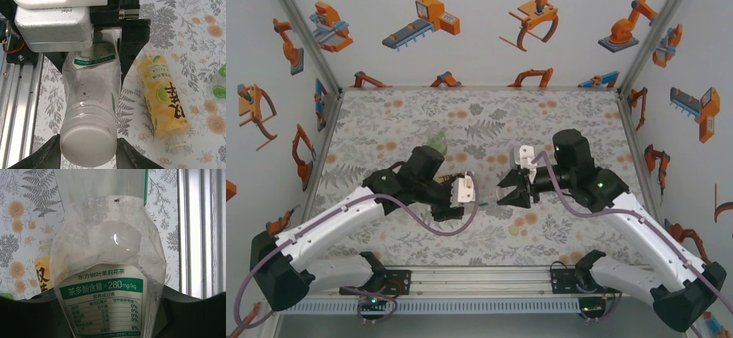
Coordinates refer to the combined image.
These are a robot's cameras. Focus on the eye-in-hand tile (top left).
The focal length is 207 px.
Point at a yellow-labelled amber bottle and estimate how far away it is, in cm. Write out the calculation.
Position in the image: (163, 103)
Edges: (147, 106), (177, 96)
Apparent size = sqrt((177 - 147)**2 + (106 - 96)**2) = 32 px
Real size ~ 5.9 cm
Depth = focal length * real size / apparent size = 207 * 5.9 / 32 = 38.2 cm
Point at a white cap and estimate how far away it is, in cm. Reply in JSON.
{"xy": [88, 145], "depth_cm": 13.7}
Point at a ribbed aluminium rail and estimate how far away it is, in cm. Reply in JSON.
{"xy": [1, 126], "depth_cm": 42.0}
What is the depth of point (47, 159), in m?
0.101
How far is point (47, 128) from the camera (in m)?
0.421
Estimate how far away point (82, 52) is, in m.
0.199
